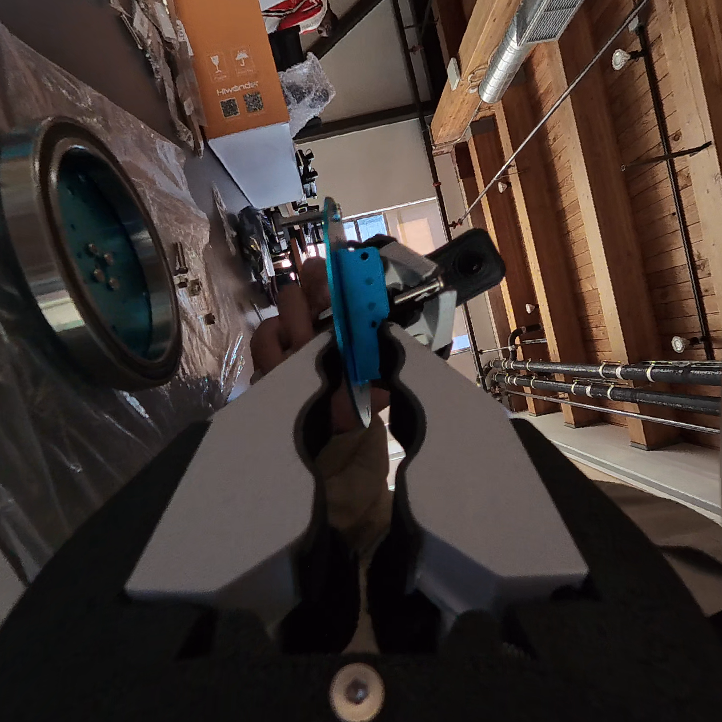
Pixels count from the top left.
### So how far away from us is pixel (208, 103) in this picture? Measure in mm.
Approximately 464 millimeters

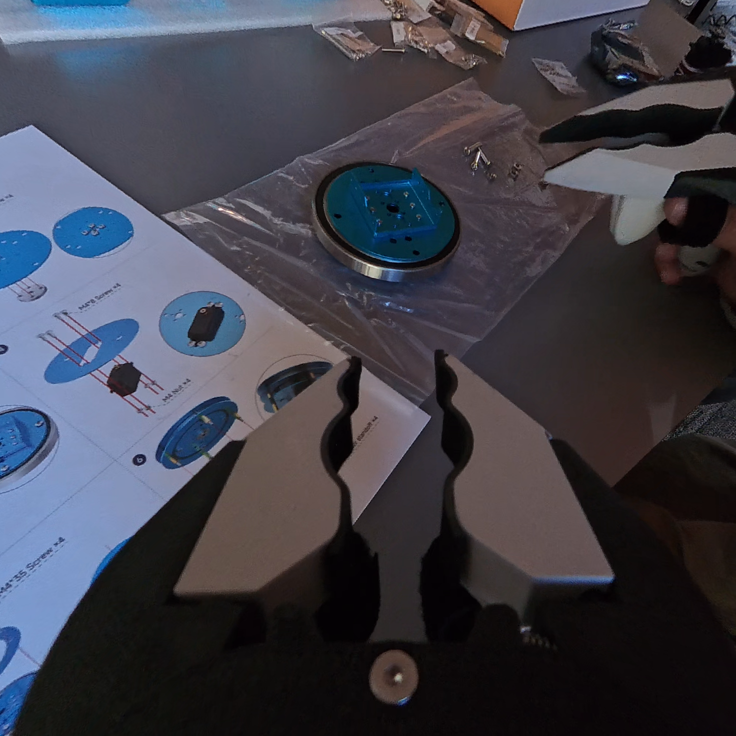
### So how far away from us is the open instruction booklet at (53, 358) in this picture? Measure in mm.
Approximately 194 millimeters

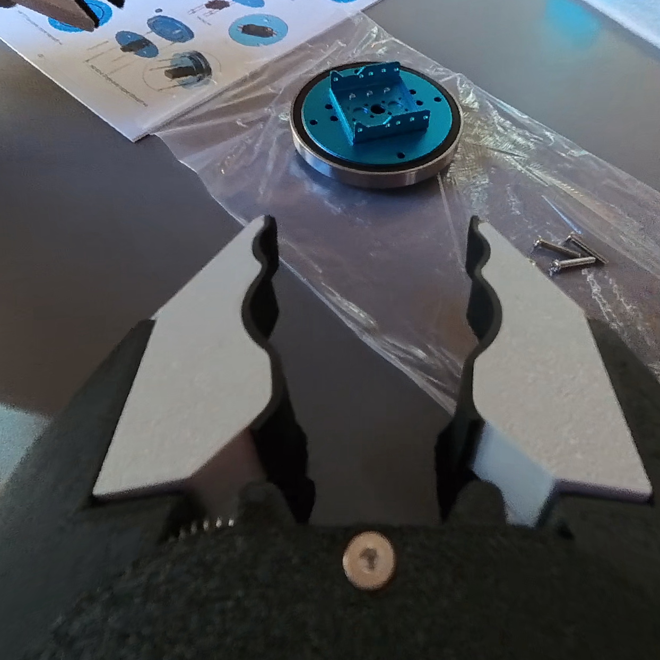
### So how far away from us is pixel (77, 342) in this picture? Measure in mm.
Approximately 188 millimeters

